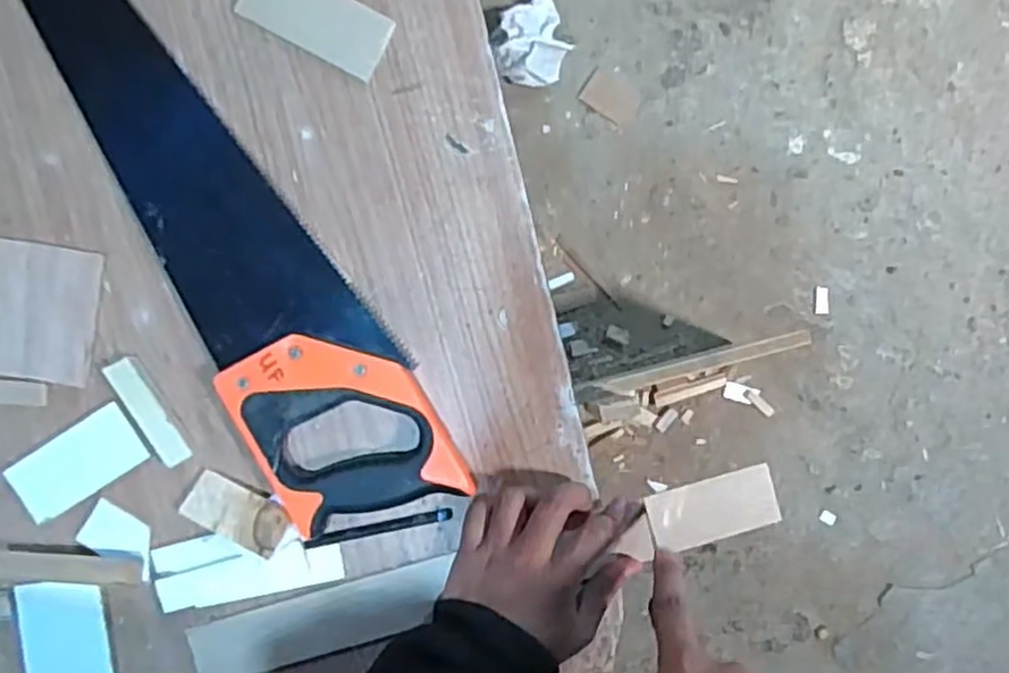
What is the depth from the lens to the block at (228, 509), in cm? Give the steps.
Opposite edges: (188, 490), (287, 537)
Actual size across the line of sight ≈ 7.2 cm
Apparent size = sqrt((287 - 188)^2 + (537 - 490)^2) = 110 px
Focal length ≈ 770 px
Depth = focal length * actual size / apparent size = 770 * 7.2 / 110 = 50.4 cm
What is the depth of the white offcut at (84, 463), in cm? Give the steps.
Opposite edges: (19, 501), (133, 427)
Actual size across the line of sight ≈ 9.0 cm
Apparent size = sqrt((133 - 19)^2 + (501 - 427)^2) = 136 px
Depth = focal length * actual size / apparent size = 770 * 9.0 / 136 = 51.0 cm
